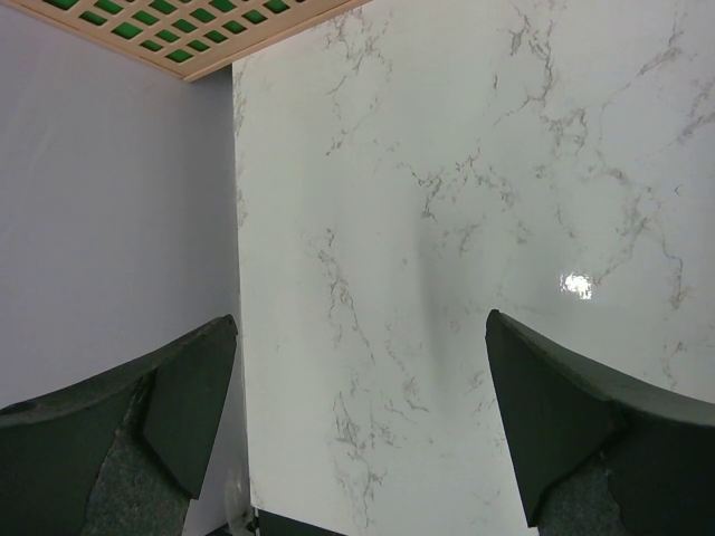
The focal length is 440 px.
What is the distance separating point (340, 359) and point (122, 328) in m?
0.16

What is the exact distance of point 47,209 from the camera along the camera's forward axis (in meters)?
0.28

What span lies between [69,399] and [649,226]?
0.707 ft

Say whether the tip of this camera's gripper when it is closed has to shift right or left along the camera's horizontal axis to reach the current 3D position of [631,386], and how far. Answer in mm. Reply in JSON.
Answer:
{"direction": "right", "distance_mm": 53}

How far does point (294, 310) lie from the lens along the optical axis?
0.31 metres

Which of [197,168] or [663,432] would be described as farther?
[197,168]

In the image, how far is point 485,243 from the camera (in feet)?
0.76

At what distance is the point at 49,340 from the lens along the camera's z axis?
27.7 cm

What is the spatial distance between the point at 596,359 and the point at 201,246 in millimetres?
306

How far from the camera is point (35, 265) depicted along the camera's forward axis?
27.4 centimetres

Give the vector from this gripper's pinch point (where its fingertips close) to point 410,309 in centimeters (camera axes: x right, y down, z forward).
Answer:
(2.9, 0.5, 10.6)

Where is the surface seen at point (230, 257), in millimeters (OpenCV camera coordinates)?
(-120, -11, 392)

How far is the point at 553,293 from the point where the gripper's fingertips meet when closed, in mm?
113

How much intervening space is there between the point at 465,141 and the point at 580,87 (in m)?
0.06

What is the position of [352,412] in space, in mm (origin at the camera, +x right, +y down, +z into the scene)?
(-7, 90, 277)

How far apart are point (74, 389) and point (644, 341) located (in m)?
0.21

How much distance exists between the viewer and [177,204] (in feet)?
1.18

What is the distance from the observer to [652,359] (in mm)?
189

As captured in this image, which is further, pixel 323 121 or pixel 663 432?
pixel 323 121

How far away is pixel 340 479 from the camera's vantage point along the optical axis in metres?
0.28

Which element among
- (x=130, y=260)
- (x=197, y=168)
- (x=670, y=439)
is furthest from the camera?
(x=197, y=168)

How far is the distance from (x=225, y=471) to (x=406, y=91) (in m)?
0.33

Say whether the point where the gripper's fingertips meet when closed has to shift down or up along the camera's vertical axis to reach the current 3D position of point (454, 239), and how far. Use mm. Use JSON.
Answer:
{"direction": "up", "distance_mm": 35}

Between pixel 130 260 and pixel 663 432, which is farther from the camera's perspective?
pixel 130 260

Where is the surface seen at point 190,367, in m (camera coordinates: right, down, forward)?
(-0.044, 0.025, 0.110)

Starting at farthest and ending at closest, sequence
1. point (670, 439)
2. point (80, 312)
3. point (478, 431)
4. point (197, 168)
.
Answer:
point (197, 168) > point (80, 312) > point (478, 431) > point (670, 439)

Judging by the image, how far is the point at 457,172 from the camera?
241mm
